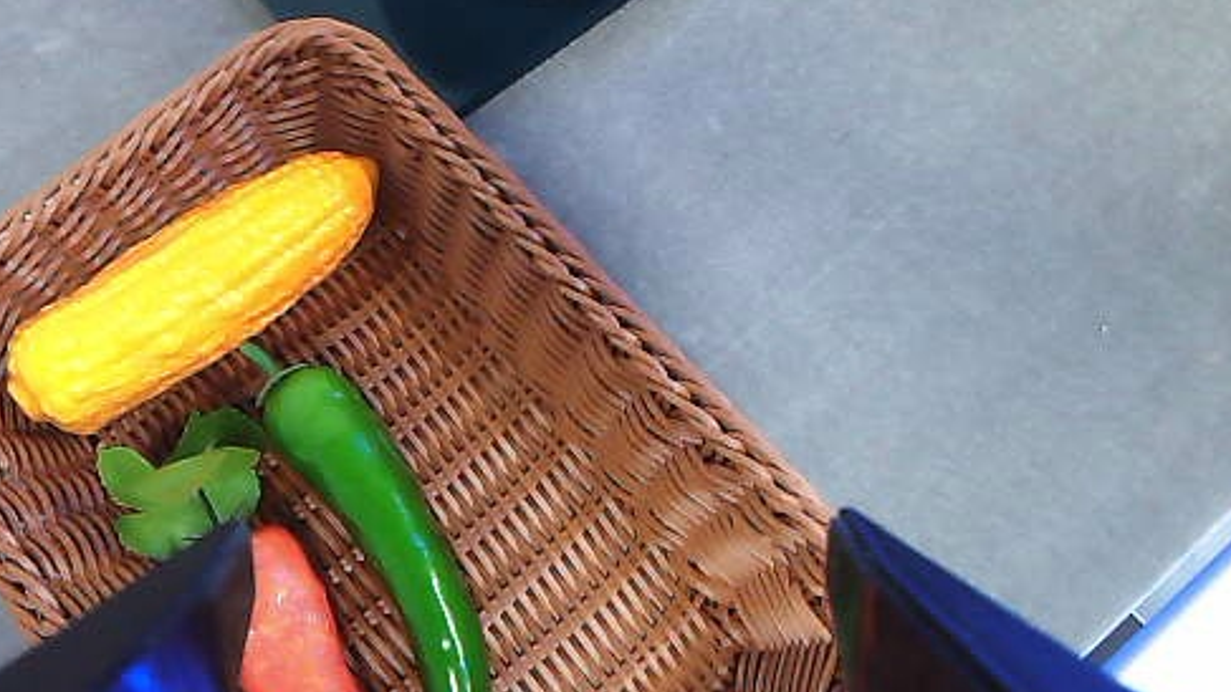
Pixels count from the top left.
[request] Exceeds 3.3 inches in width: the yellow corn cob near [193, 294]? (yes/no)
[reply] no
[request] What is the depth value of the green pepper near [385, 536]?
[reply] Close to 14.0 inches.
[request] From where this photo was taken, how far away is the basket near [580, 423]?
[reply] Somewhere near 15.1 inches.
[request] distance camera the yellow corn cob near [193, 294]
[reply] I'd say 14.7 inches.
